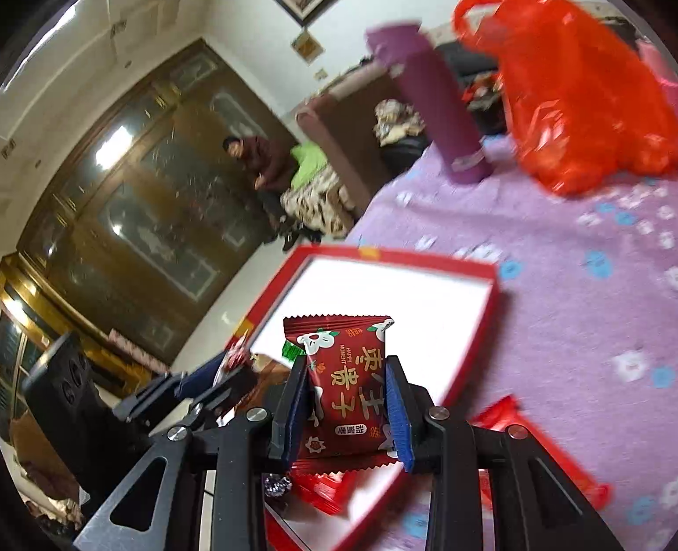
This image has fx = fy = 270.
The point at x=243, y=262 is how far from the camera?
Roughly 3.054 m from the viewpoint.
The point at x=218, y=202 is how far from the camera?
Roughly 2.763 m from the viewpoint.
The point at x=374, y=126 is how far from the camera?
Roughly 1.239 m from the viewpoint.
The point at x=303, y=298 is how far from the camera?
Roughly 0.327 m from the viewpoint.
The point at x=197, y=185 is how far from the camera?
Roughly 2.585 m from the viewpoint.
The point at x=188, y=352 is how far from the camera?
Roughly 2.586 m from the viewpoint.
